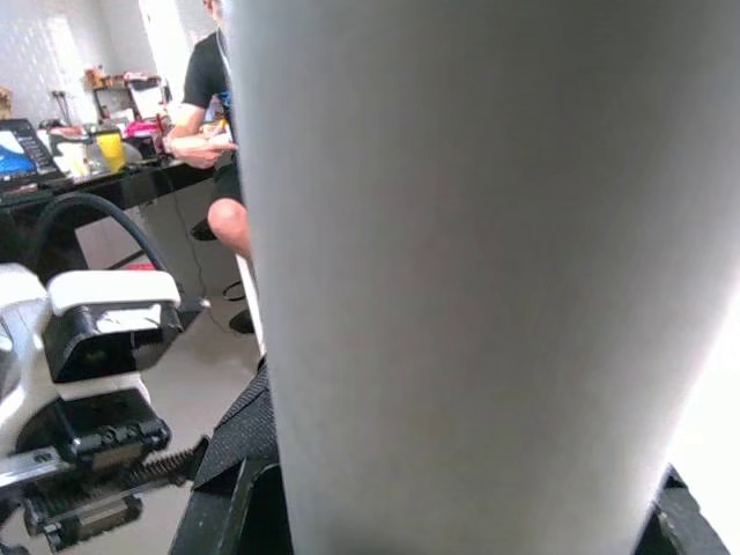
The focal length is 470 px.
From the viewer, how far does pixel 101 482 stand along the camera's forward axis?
0.611 feet

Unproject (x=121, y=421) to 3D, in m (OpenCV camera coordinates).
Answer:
(-0.098, 0.059, 0.187)

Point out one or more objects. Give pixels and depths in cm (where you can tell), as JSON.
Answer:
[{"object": "leg", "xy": [463, 278], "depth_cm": 4.4}, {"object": "person", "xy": [204, 74]}]

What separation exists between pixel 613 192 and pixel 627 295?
11 millimetres

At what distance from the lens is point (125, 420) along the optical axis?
0.618ft

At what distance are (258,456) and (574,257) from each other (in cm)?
5.1

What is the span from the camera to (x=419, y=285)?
1.80 inches

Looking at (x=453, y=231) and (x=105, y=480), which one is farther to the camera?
(x=105, y=480)

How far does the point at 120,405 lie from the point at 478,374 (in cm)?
18.6

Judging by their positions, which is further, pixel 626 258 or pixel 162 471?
pixel 162 471

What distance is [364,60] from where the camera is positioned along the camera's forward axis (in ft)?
0.132

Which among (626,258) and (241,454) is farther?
(241,454)

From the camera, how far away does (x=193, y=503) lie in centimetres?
6.4

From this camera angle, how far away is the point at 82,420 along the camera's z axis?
178 millimetres

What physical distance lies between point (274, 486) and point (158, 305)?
0.391 ft

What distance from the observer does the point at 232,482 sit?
0.066 meters

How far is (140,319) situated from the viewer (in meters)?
0.160

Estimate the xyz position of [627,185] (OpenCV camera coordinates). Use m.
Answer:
(0.022, -0.008, 0.040)
